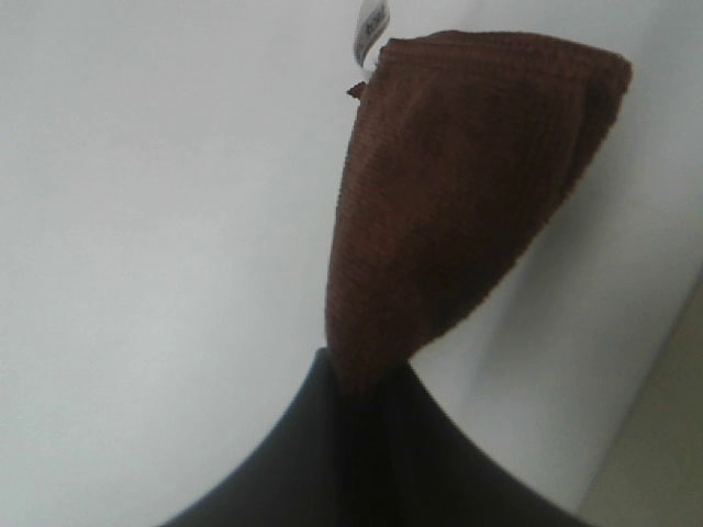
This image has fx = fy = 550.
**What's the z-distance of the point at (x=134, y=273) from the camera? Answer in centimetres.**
31.7 cm.

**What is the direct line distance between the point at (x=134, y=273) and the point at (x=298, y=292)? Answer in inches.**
3.7 in.

